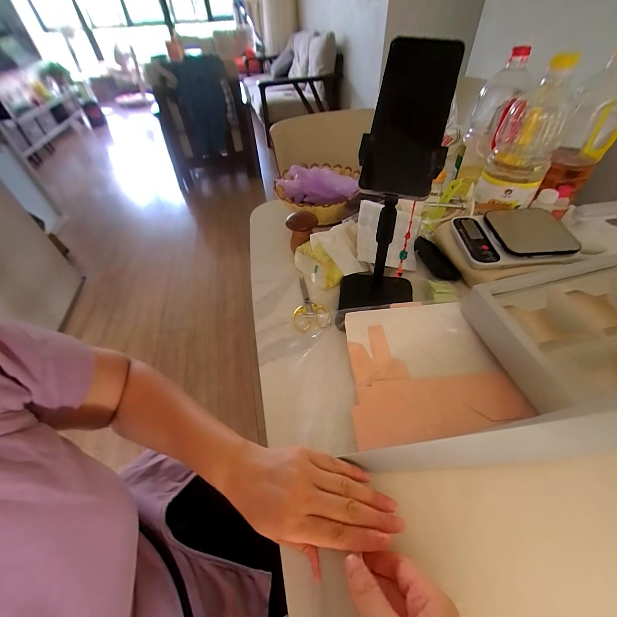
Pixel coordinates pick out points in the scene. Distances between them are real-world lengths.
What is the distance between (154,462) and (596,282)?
0.713 meters

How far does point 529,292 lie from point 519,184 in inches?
10.41

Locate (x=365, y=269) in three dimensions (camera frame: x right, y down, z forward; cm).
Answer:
(10.1, -7.0, 51.7)

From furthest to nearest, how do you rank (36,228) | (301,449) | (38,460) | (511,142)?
(36,228), (511,142), (301,449), (38,460)

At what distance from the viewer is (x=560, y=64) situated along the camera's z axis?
0.436 m

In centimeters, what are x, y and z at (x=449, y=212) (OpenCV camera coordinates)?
(28.6, -19.4, 58.9)

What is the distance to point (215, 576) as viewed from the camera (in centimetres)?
36.4

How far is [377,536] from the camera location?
0.805 ft

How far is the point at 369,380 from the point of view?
0.381 meters

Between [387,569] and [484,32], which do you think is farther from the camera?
[484,32]

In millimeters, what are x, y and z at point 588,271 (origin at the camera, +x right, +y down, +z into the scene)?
(394, -53, 408)

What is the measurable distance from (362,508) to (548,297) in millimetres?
369

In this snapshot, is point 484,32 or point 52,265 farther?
point 52,265

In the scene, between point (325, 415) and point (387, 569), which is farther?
point (325, 415)

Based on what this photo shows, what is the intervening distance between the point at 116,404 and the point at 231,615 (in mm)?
294

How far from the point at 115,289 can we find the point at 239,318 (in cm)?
103.7

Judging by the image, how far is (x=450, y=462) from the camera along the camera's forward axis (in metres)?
0.287

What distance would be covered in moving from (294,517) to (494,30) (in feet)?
5.122

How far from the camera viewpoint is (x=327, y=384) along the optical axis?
38.9 centimetres

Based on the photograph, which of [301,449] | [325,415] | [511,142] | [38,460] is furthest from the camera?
[511,142]

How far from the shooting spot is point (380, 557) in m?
0.246

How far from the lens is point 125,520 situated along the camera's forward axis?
24.0 centimetres

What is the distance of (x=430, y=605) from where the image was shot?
0.198 metres
